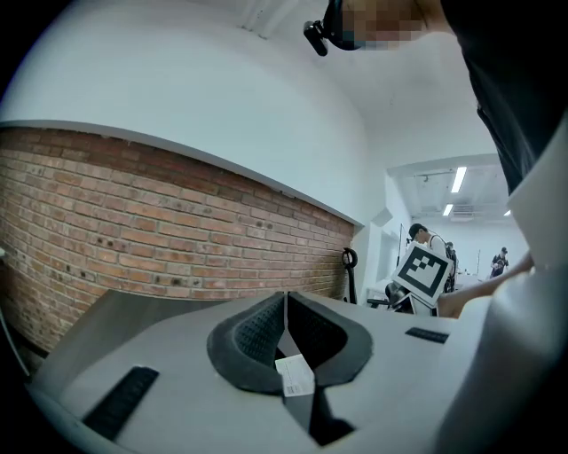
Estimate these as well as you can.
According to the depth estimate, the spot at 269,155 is 61.7 centimetres from the camera.
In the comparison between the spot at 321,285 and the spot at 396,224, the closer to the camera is the spot at 321,285.
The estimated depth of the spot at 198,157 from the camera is 48.4 centimetres.
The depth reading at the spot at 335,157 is 95.5 centimetres.
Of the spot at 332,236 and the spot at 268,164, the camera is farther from the spot at 332,236.
